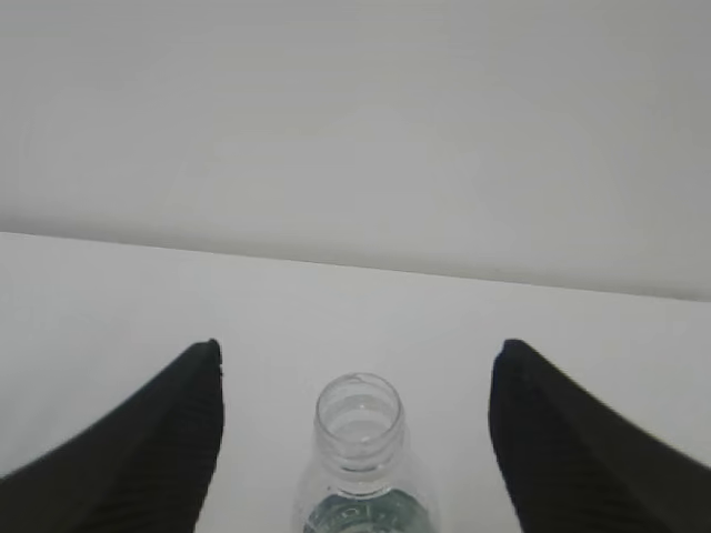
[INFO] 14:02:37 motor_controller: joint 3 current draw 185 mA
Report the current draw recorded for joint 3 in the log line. 185 mA
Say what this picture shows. A clear bottle stands on a white surface between two dark gripper fingers, with a plain pale wall behind it.
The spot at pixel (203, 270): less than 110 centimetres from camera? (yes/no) Yes.
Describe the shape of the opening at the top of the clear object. The opening is round.
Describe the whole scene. The view looks across a plain white surface towards a light grey wall. A transparent bottle with an open top is at the bottom of the frame, partly cut off by its edge. A dark gripper finger reaches in from each side of it.
